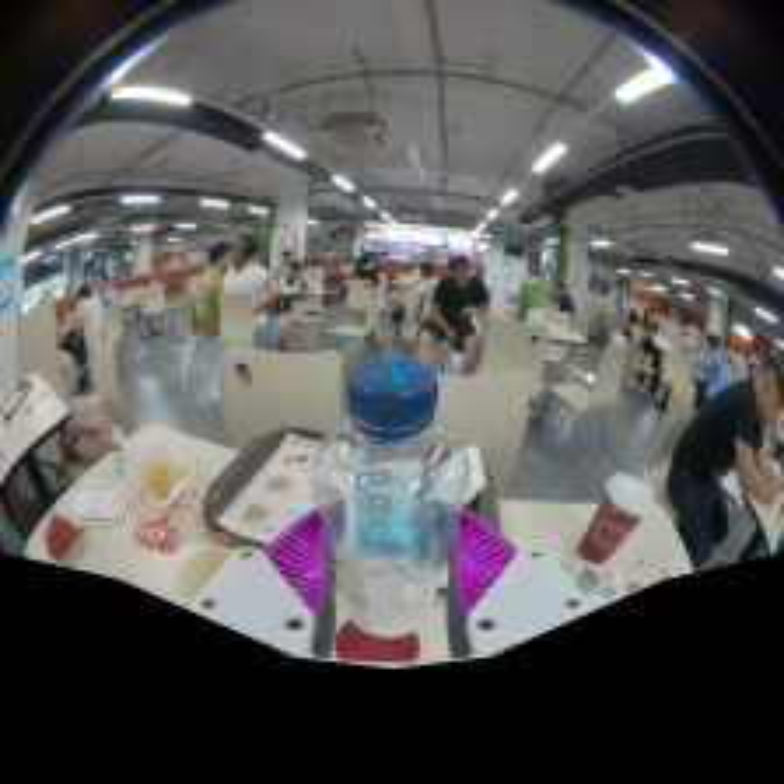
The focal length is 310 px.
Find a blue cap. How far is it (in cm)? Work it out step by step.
Pixel: (386, 397)
Opposite edges: (351, 399), (435, 399)
Size in the image = 435 - 351 = 84 px
Actual size ≈ 2.3 cm
Depth = focal length × actual size / size in the image = 310 × 2.3 / 84 = 8.5 cm
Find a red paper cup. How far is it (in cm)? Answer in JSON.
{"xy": [628, 502], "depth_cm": 28.8}
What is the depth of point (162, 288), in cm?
358.8
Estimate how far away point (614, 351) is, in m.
1.466
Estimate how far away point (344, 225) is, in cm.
699.6
